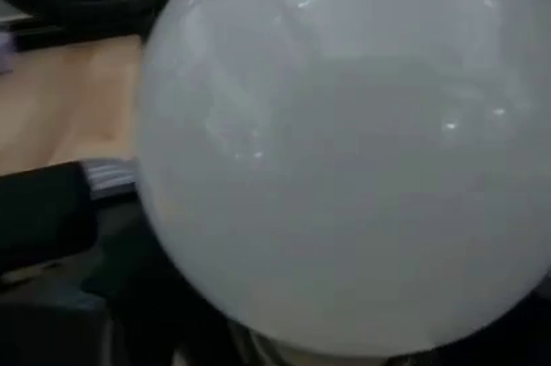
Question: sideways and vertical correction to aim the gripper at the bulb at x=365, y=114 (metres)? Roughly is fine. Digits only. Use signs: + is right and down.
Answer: (0.00, -0.04)

